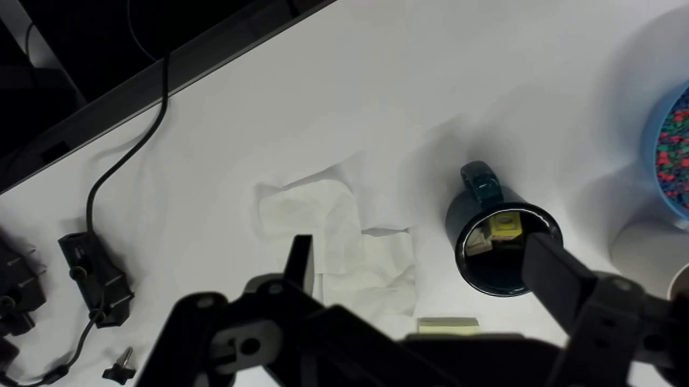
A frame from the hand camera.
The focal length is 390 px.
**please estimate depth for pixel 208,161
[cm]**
48 cm

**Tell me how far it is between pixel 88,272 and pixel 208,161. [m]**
0.21 m

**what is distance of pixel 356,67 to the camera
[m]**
0.44 m

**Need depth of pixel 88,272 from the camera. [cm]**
50 cm

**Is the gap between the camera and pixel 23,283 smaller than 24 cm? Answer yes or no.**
no

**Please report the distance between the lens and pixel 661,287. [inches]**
15 in

